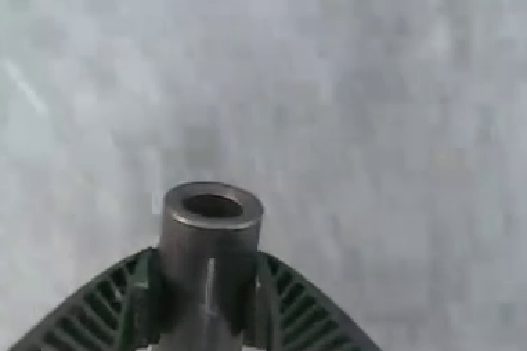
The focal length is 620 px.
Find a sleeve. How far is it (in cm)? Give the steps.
Pixel: (209, 253)
Edge pixels: (166, 280), (254, 285)
Size in the image = sqrt((254 - 166)^2 + (285 - 280)^2) = 88 px
Actual size ≈ 1.7 cm
Depth = focal length * actual size / size in the image = 620 * 1.7 / 88 = 12.0 cm
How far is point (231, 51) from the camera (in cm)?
16.2
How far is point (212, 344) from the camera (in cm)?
11.8
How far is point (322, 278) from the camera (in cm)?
15.6
